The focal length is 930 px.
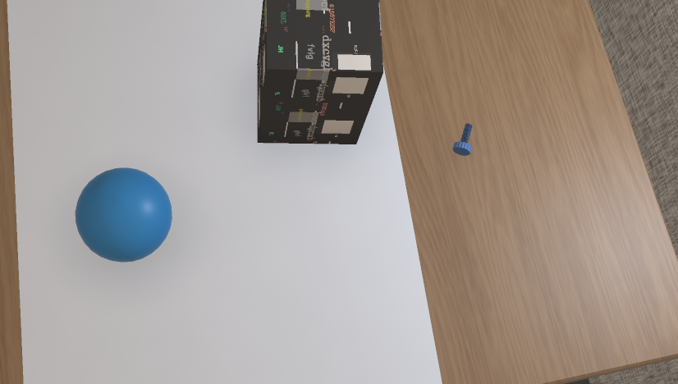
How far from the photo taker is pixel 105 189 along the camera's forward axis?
626mm

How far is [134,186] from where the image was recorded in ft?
2.066

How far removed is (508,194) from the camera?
2.405ft

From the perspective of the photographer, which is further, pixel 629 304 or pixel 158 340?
pixel 629 304

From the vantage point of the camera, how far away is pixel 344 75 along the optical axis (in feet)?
2.018

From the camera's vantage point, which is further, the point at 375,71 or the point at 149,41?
the point at 149,41

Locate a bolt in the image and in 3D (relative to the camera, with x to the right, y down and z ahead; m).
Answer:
[463,144], at (0.098, -0.038, 0.727)

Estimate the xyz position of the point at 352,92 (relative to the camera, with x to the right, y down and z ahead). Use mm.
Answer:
(9, -69, 639)

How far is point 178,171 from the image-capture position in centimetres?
70.5

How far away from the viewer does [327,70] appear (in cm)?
60.7

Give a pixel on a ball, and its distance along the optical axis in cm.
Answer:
(123, 214), 62.1 cm

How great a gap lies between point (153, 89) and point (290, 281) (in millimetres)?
188

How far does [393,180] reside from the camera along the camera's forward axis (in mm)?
724

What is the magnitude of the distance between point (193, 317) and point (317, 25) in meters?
0.227

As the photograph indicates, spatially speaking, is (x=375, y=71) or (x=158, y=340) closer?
(x=375, y=71)

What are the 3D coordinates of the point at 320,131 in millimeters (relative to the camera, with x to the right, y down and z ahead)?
(-14, -46, 703)

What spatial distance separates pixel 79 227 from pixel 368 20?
24.3 centimetres

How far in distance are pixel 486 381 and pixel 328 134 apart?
0.219 meters

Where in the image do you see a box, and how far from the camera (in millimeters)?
(318,67), 606 millimeters

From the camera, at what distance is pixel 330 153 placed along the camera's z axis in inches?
28.55
